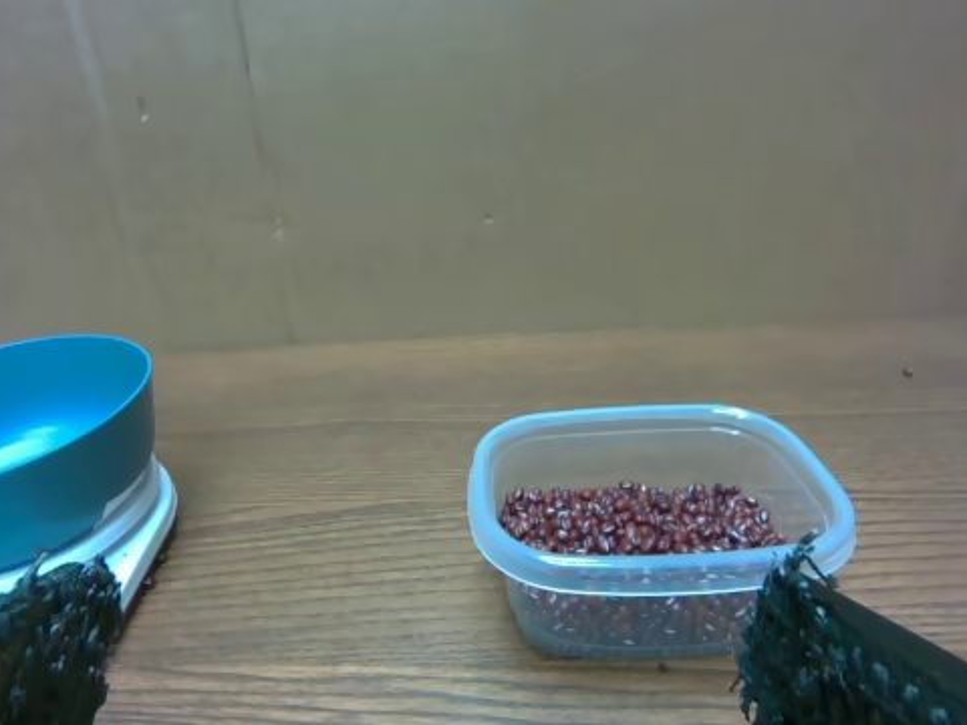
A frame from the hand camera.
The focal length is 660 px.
Question: From the wrist camera view, is the tiny dark maroon beans located at x=637, y=518 on the gripper's left side?
Answer: Nope

Question: how far do the fingers have to go forward to get to the tiny dark maroon beans located at x=637, y=518
I need it in millimetres. Leave out the unit.
Answer: 184

